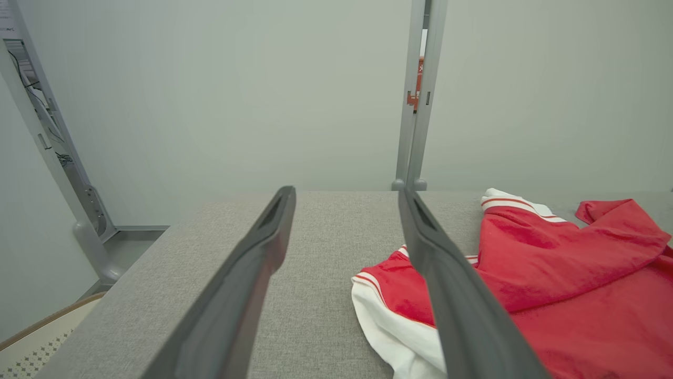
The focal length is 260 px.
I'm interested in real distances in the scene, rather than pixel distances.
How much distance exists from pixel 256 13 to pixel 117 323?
0.639 metres

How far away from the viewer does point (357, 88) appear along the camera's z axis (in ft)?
2.201

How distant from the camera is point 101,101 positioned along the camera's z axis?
67.3 centimetres

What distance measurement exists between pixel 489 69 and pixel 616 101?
15.88 inches

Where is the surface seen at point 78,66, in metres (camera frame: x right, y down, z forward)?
(-0.668, -0.301, 0.629)

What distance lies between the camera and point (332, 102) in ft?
2.252

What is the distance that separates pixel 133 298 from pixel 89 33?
702mm

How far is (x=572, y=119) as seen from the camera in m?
0.708

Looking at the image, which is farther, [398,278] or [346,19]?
[346,19]

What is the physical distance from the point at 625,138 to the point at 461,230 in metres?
0.820

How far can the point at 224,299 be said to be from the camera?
0.204 feet

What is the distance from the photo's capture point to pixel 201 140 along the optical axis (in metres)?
0.730

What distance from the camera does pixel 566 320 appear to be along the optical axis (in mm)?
228

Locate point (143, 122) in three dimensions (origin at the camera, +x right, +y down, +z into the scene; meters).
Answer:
(-0.539, -0.166, 0.702)

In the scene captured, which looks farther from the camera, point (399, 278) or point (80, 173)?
point (80, 173)

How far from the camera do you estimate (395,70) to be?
653 millimetres

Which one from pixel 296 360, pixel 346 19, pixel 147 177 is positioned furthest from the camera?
pixel 147 177

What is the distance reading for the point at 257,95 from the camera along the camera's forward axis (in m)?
0.676

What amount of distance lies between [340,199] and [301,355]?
261 mm

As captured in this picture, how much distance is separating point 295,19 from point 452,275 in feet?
2.235

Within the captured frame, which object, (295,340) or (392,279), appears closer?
(295,340)

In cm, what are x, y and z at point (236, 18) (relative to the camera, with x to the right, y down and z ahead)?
(-23.5, -38.6, 59.5)

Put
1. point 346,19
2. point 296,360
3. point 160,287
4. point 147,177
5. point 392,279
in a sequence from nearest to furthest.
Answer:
point 296,360 < point 392,279 < point 160,287 < point 346,19 < point 147,177
